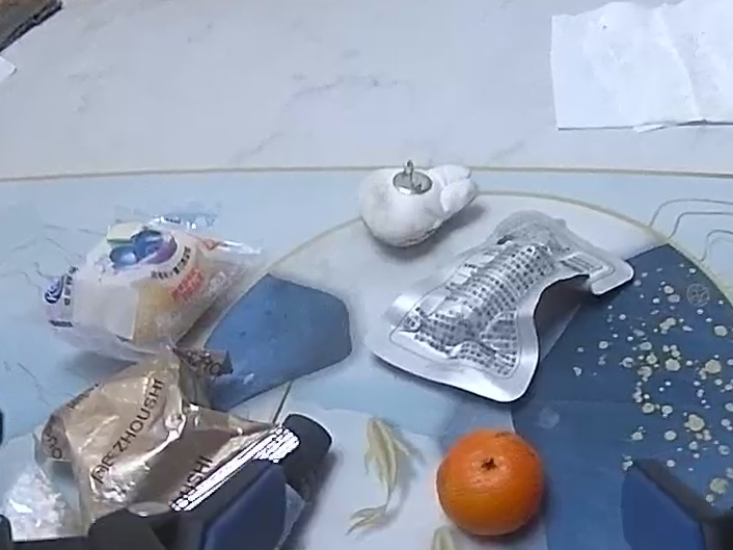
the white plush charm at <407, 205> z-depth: 36.0 cm.
